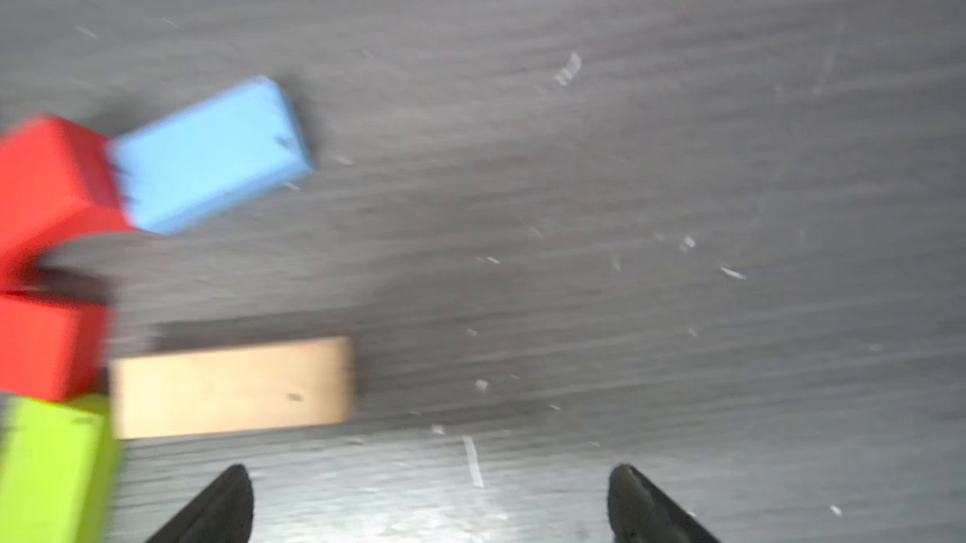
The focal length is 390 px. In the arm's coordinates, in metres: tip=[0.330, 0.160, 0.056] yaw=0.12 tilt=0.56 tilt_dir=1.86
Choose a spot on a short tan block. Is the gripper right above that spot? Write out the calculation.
Short tan block: at (232, 387)
Going straight down, the gripper lands at: (445, 426)
Offset right in the image ≈ -0.067 m
Offset up in the image ≈ 0.015 m
Image right, in the arm's axes = (cos(yaw), sin(yaw)) = (cos(0.12), sin(0.12)) = (0.993, 0.120)
Image up, in the arm's axes = (-sin(yaw), cos(yaw)) = (-0.120, 0.993)
Move = offset right · image right + offset up · image up = -0.067 · (0.993, 0.120) + 0.015 · (-0.120, 0.993) = (-0.068, 0.007) m
Target = tip + move = (0.330, 0.160) + (-0.068, 0.007) = (0.262, 0.167) m
Length of the move = √((-0.068)² + 0.007²) = 0.068 m
Lined up (within 0.02 m)? 0.068 ≥ 0.02, so no
